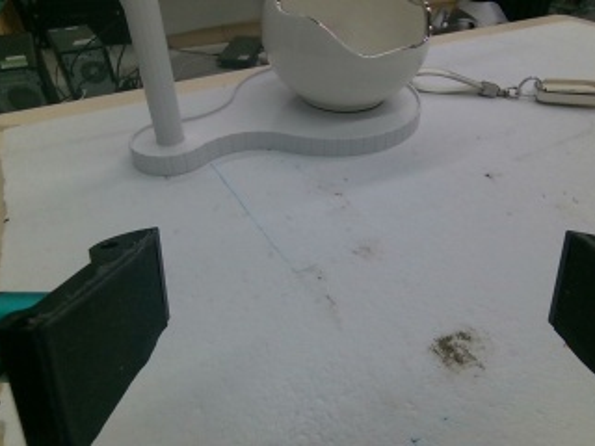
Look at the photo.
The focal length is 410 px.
1. Where along the depth axis is the fob at x=573, y=90, counting from the camera?
about 37.4 centimetres
2. I need the actual distance from the point at x=305, y=287 to the fob at x=573, y=90, not the on-screen one.
about 34.7 centimetres
3. Work out how far the point at x=218, y=43 is from the camera's viewpoint.
about 253.9 centimetres
4. closest to cam between the point at x=558, y=212 and the point at x=142, y=428?
the point at x=142, y=428
5. From where this photo was taken, how far away is the point at x=75, y=41?
about 147.8 centimetres
